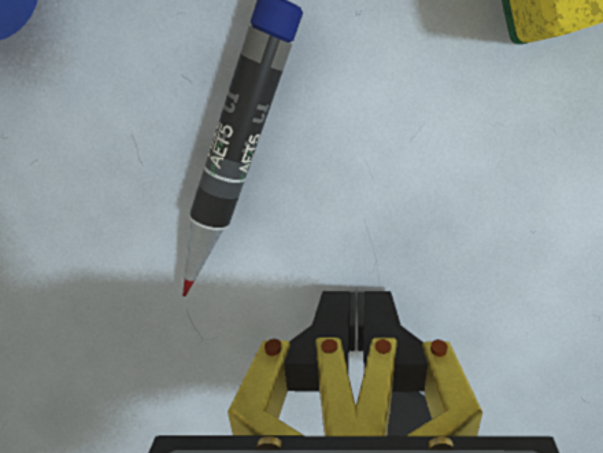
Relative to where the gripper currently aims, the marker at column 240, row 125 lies 3 centimeters left and 6 centimeters up.
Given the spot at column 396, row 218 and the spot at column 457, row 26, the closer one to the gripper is the spot at column 396, row 218.
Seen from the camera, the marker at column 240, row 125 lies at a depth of 11 centimeters.
